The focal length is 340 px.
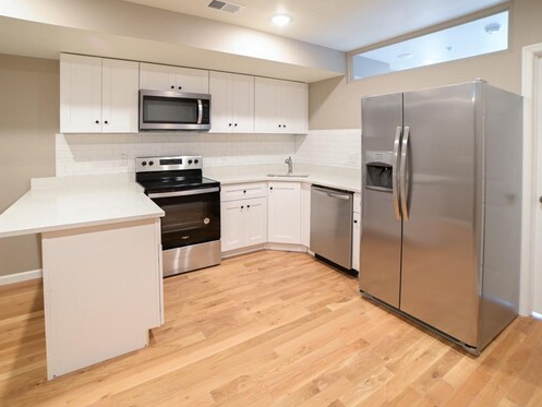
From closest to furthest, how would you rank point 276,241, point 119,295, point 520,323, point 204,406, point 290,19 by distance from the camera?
point 204,406, point 119,295, point 520,323, point 290,19, point 276,241

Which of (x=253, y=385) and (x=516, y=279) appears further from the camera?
(x=516, y=279)

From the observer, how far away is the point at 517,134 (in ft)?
8.25

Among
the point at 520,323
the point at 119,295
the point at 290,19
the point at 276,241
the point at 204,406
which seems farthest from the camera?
the point at 276,241

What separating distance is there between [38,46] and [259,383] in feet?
10.4

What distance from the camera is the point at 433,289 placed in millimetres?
2416

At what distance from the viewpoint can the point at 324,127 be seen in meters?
4.49

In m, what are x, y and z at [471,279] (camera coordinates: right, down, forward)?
(1.32, 0.50, 2.19)

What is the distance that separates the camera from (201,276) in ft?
11.6

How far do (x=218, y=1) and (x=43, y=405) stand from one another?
2.96 meters

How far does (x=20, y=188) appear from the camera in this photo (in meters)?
3.26

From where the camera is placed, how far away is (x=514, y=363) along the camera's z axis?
2126 millimetres

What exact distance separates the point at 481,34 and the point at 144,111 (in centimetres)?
319

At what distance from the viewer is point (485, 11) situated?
2.80 meters

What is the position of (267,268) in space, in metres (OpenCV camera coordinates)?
(-0.04, 0.73, 3.73)

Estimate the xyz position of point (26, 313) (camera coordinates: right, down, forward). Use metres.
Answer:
(-2.00, 0.90, 2.76)

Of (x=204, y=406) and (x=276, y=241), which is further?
(x=276, y=241)

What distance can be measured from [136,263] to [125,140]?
76.9 inches

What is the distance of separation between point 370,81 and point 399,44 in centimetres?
47

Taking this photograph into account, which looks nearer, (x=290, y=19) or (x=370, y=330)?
(x=370, y=330)

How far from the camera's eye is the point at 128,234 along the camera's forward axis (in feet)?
7.12

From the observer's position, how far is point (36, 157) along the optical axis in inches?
130

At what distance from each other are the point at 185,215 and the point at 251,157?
4.84ft
